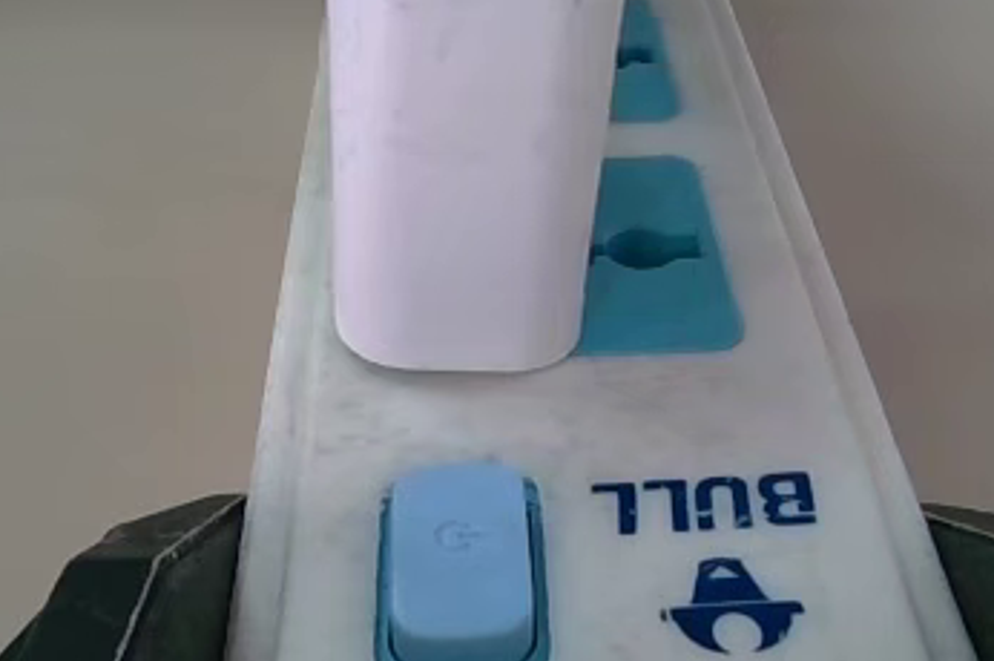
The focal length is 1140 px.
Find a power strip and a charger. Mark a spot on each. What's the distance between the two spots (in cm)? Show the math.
Power strip: pixel (576, 607), depth ≈ 8.4 cm
Charger: pixel (452, 61), depth ≈ 8.2 cm
Offset across the image ≈ 4.1 cm
Depth offset = 8.4 - 8.2 = 0.2 cm
Total distance = sqrt(offset across the image^2 + depth offset^2) = sqrt(4.1^2 + 0.2^2) = 4.1 cm
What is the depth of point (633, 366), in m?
0.098
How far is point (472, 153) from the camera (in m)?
0.085
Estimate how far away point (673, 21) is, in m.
0.143
